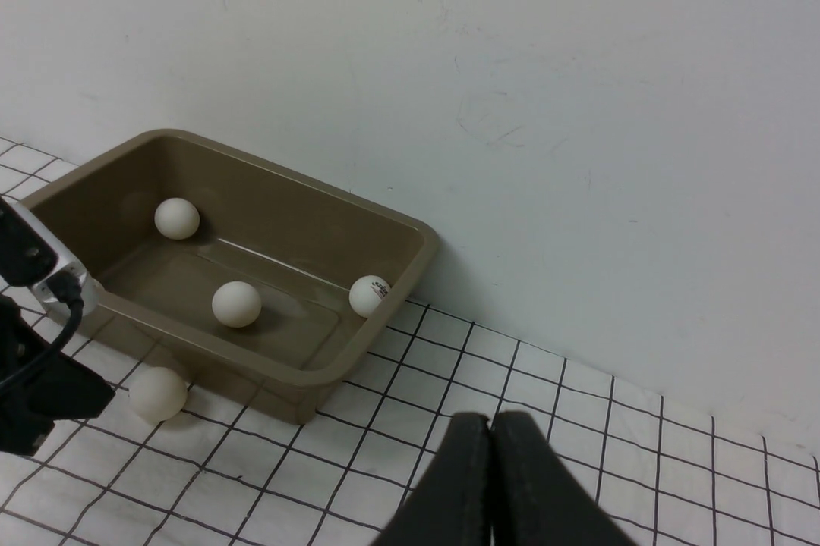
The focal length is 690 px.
- the ball at (236, 302), width
Give it in centimeters. Number only.
= 4.0
- Looking at this photo, what's the depth of the ball at (236, 302)? Give it in centimeters. Number only.
= 59.3
